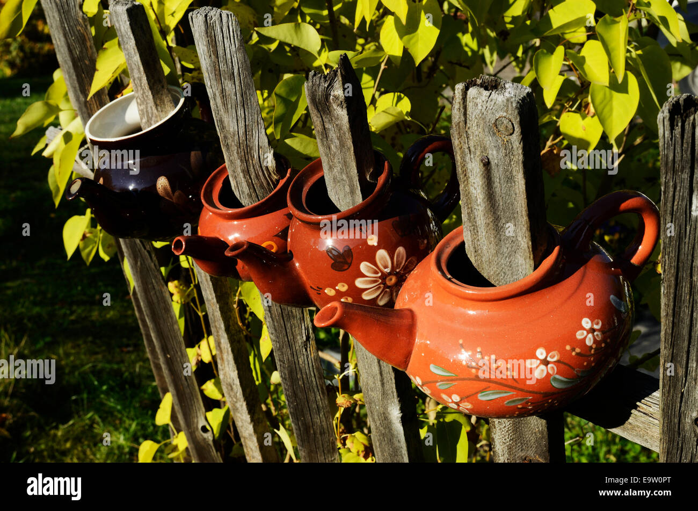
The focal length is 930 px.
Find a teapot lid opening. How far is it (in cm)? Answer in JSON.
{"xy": [477, 283], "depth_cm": 70.6}
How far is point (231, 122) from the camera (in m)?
0.81
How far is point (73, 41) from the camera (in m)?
0.99
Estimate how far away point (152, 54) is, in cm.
87.4
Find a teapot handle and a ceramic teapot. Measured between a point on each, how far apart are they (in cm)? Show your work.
Teapot handle: pixel (607, 212), depth: about 66.5 cm
Ceramic teapot: pixel (510, 319), depth: about 64.0 cm
Difference in the image plane: about 10.6 cm
Depth difference = 66.5 - 64.0 = 2.5 cm
Total distance = sqrt(difference in the image plane^2 + depth difference^2) = sqrt(10.6^2 + 2.5^2) = 10.9 cm
